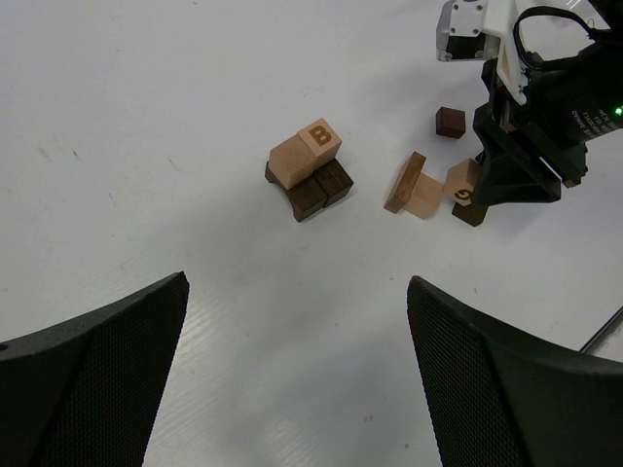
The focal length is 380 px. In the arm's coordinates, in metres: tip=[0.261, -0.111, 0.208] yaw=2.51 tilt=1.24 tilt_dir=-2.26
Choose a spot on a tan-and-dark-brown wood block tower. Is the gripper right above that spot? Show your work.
Tan-and-dark-brown wood block tower: pixel (310, 170)
Spot straight below the gripper: (268, 333)
Error right in the picture ≈ 0.028 m
Error up in the picture ≈ 0.139 m
Picture right, in the arm's axes = (cos(yaw), sin(yaw)) = (cos(2.51), sin(2.51)) = (-0.807, 0.590)
Picture up, in the arm's axes = (-sin(yaw), cos(yaw)) = (-0.590, -0.807)
Move = error right × picture right + error up × picture up = 0.028 × (-0.807, 0.590) + 0.139 × (-0.590, -0.807) = (-0.105, -0.096) m
Goal = tip + move = (0.261, -0.111) + (-0.105, -0.096) = (0.156, -0.207) m
Length of the move = √((-0.105)² + (-0.096)²) = 0.142 m
Lined up (within 0.02 m)? 0.142 ≥ 0.02, so no
